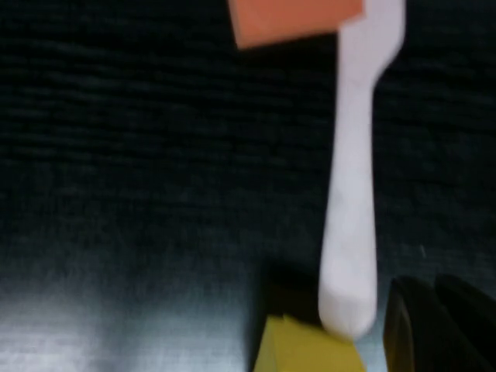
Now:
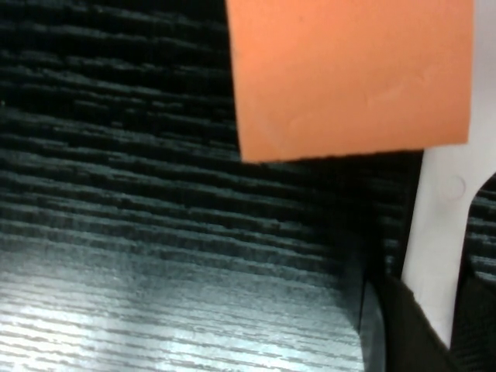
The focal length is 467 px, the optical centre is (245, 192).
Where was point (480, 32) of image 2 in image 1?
out of view
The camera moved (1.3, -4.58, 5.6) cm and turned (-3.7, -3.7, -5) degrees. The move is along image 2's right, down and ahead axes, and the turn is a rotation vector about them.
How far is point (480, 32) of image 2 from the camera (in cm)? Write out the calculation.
In image 1: out of view, so can't triangulate
Depth ≈ 10.6 cm
